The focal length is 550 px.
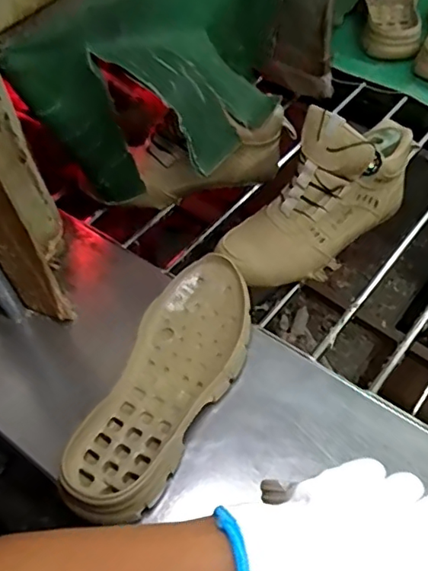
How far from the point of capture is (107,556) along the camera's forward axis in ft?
1.00

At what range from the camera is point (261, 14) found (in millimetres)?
755

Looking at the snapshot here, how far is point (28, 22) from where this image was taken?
0.52 metres

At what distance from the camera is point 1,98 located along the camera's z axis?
1.601 ft

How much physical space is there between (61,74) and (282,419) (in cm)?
39.8

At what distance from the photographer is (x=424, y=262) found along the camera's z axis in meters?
0.92

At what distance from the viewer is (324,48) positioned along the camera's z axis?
0.76 meters

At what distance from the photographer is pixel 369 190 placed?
0.62m

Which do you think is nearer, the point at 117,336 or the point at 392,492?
the point at 392,492

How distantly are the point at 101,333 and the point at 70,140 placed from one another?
0.22m

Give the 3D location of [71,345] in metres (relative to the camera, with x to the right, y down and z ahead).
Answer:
(-0.159, 0.067, 0.623)

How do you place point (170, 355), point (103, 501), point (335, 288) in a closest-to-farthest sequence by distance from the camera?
point (103, 501)
point (170, 355)
point (335, 288)

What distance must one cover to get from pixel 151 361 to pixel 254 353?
0.338 feet

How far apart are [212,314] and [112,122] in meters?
0.24

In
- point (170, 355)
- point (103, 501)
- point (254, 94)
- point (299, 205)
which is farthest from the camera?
point (254, 94)

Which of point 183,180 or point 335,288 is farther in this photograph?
point 335,288

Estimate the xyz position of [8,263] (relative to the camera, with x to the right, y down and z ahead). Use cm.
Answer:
(-19.1, -2.0, 52.4)

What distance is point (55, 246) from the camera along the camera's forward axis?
62.0 centimetres

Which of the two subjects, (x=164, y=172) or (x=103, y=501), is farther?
(x=164, y=172)

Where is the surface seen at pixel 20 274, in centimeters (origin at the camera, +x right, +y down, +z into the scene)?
(-18.2, -1.0, 53.2)

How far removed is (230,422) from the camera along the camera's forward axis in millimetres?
516

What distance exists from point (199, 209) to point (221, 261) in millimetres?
412
